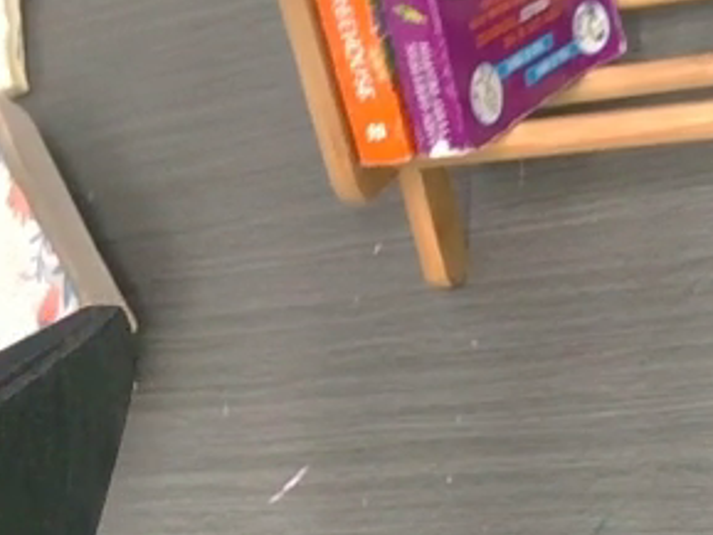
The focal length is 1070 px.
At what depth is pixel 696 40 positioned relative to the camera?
1.621ft

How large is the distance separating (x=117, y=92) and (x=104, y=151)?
1.59 inches

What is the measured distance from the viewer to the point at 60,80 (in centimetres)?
69.9

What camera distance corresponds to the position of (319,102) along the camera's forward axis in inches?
16.18

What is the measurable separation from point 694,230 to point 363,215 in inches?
6.73

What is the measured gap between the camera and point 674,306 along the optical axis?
18.15 inches

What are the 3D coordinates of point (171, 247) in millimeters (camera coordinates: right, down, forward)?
(-101, -12, 607)

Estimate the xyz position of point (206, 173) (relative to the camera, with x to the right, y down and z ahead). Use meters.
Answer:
(-0.083, -0.054, 0.614)

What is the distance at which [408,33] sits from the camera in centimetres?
38.7

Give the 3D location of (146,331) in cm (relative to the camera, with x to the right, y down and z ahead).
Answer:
(-11.2, 3.4, 59.6)

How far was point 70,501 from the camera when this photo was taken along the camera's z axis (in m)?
0.133

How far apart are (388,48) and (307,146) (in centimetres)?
19.7

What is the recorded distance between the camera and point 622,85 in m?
0.463

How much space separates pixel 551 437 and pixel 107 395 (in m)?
0.348

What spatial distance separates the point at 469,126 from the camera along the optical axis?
0.398 meters

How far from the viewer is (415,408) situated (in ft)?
1.656

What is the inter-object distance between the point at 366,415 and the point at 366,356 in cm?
2.9
